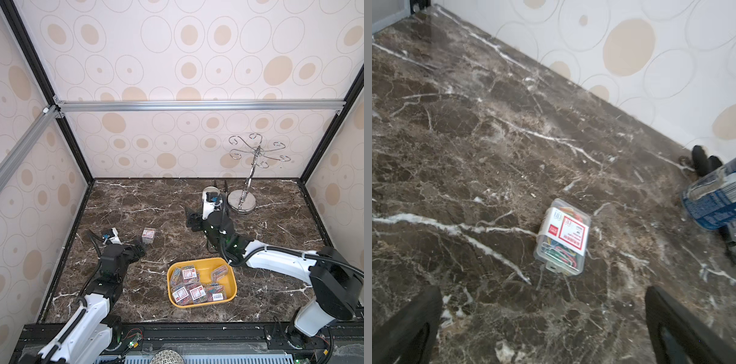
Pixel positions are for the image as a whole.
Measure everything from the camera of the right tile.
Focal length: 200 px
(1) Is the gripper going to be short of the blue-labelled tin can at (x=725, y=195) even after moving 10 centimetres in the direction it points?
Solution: yep
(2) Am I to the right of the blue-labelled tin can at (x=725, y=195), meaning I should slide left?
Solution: nope
